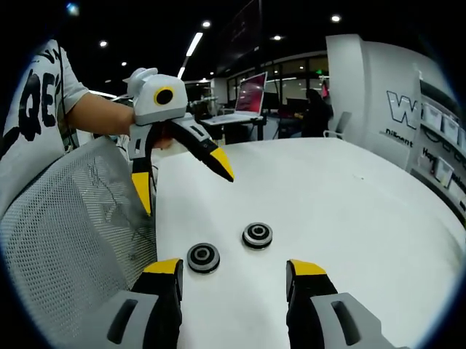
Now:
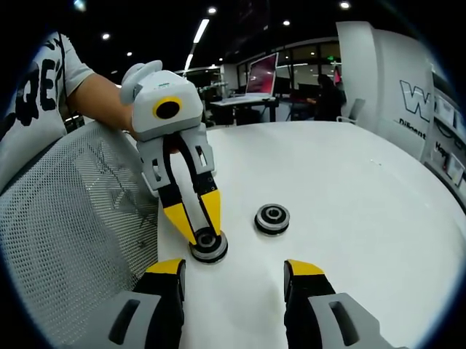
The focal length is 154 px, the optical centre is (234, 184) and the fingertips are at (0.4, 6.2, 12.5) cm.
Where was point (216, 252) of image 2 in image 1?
[209, 265]
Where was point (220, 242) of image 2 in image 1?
[213, 256]
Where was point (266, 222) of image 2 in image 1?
[252, 238]
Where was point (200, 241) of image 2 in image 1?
[196, 254]
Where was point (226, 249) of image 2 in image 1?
[218, 262]
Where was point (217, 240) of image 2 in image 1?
[210, 254]
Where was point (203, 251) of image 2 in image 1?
[198, 263]
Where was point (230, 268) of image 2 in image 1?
[222, 279]
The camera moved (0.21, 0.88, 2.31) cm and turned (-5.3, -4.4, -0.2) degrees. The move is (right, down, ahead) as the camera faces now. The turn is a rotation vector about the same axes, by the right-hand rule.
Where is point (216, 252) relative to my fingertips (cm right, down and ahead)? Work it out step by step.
In image 1: (209, 265)
Lens distortion: too large to triangulate
Depth by eye ≈ 14.5 cm
Right of the camera ≈ -1.9 cm
Down from the camera ≈ 7.0 cm
From the fingertips = (right, down, depth) − fingertips = (-1.9, 7.0, 14.5) − (0.4, 6.2, 12.5) = (-2.3, 0.8, 2.0) cm
Is that point where the fingertips would close? no
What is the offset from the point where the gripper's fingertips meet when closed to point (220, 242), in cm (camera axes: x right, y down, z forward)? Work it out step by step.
In image 1: (213, 256)
Lens distortion: small
Without the rotation = (213, 256) rotated by (5.3, 4.4, 0.2) degrees = (225, 239)
Disparity in x = 225 − 220 = 5 px, too small to triangulate
Depth by eye ≈ 15.4 cm
Right of the camera ≈ -1.5 cm
Down from the camera ≈ 6.2 cm
From the fingertips = (right, down, depth) − fingertips = (-1.5, 6.2, 15.4) − (0.4, 6.2, 12.5) = (-1.9, 0.0, 2.9) cm
Is that point where the fingertips would close? no
